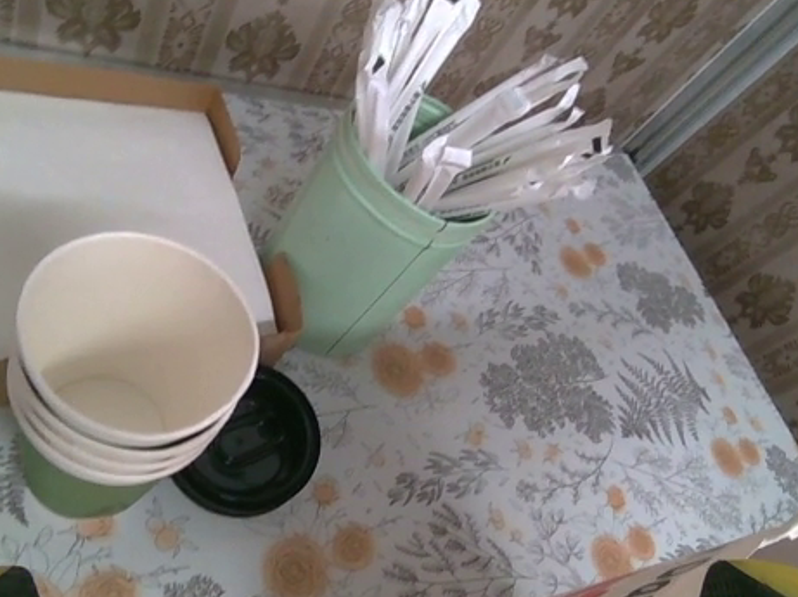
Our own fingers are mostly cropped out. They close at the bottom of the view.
**Question:** Give me the side offset to the napkin box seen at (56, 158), measured from the fingertips.
A: right by 18.8 centimeters
B: left by 18.8 centimeters
**Answer:** B

**Question:** Is the loose black lid less than 68 centimeters from the gripper's fingertips?
A: Yes
B: No
**Answer:** A

**Question:** If the hand keeps moving straight where it points, how far until the fingertips are level with the napkin box?
A: 16.6 centimeters
B: 35.3 centimeters
**Answer:** B

